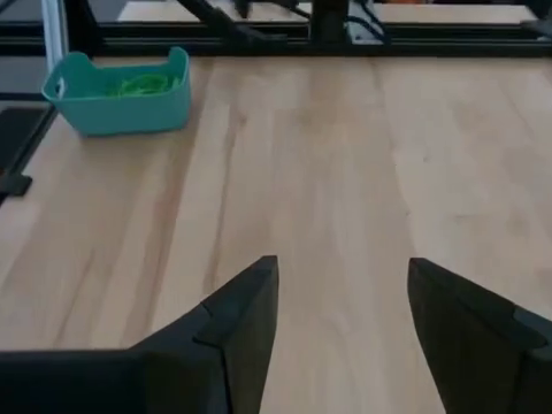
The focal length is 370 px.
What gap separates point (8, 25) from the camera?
0.59m

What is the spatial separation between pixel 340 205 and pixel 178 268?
0.561 feet

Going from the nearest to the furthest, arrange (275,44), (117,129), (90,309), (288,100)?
1. (90,309)
2. (117,129)
3. (288,100)
4. (275,44)

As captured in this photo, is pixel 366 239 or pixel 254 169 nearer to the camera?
pixel 366 239

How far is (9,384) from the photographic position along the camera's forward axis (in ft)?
0.12

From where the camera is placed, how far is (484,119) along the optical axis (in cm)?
46.5

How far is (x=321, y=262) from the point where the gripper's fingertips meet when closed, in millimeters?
240

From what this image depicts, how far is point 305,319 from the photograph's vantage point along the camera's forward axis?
311 millimetres

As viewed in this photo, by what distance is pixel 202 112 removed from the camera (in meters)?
0.49

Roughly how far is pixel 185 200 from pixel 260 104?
0.595ft

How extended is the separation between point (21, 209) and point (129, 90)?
201 mm

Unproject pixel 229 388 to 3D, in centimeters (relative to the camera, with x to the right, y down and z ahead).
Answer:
(-0.8, 3.1, 6.4)

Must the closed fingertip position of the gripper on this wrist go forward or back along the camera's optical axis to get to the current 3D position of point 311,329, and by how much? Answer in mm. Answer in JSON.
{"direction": "forward", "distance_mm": 197}

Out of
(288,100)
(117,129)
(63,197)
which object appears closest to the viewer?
(63,197)

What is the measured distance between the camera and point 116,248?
1.196 feet

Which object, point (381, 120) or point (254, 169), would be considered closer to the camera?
point (254, 169)

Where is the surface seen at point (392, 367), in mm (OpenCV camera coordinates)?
(92, 126, 282)

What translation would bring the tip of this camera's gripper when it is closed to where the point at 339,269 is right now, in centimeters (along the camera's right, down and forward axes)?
(3.9, 3.9, 23.0)

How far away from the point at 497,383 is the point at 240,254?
301 millimetres

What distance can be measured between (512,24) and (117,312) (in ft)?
2.32

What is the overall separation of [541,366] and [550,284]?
1.117 ft

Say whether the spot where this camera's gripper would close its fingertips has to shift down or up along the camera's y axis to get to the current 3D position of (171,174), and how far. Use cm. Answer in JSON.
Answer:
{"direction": "up", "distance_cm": 5.5}

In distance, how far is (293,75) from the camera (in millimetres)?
539

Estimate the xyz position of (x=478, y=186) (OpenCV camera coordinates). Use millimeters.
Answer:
(225, -22, 392)

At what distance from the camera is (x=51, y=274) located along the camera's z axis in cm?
35.0

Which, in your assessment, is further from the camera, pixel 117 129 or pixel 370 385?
pixel 117 129

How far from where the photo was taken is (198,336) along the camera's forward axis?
6.2 cm
